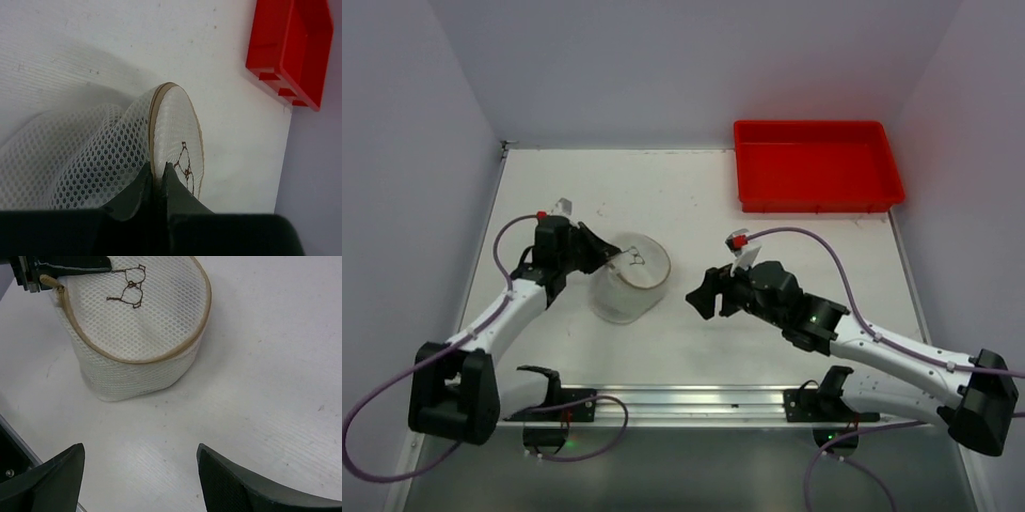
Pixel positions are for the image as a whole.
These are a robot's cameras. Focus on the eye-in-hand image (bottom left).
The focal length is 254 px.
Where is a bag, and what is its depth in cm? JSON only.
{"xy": [136, 333], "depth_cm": 26.2}
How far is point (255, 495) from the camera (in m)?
0.07
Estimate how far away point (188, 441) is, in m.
0.31
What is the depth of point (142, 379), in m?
0.30
